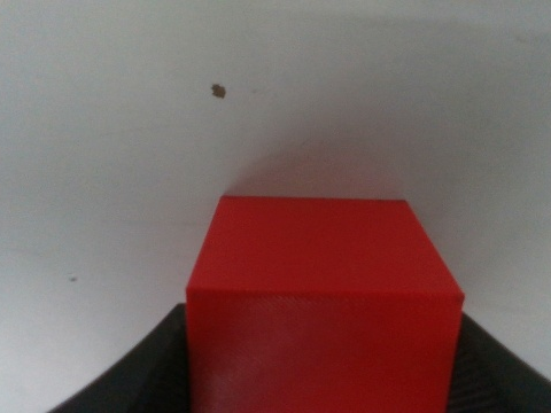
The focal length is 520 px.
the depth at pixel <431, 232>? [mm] 147mm
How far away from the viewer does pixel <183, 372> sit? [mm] 100mm
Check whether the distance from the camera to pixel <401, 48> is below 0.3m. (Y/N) Y
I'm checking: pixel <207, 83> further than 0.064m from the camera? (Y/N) Y
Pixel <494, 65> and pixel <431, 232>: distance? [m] 0.047m
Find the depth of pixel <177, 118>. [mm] 138mm
